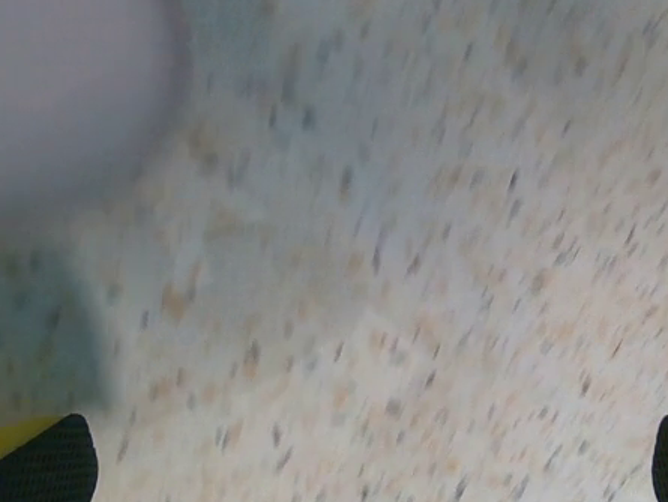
Prompt: Could you check which is nearer to the camera, the surface at column 143, row 397 or the surface at column 613, row 26?
Response: The surface at column 143, row 397.

Prompt: Could you check which is nearer to the camera, the surface at column 309, row 226 or the surface at column 466, row 409?
Response: The surface at column 309, row 226.

Prompt: How far is the surface at column 374, row 313 from me, looking through this camera?
Response: Roughly 12.6cm.

Prompt: How far into the scene is the surface at column 553, row 193, counting from the camera?
Response: Roughly 14.1cm.

Prompt: Check: the surface at column 255, row 492 nearer than 30cm to camera?
Response: Yes.

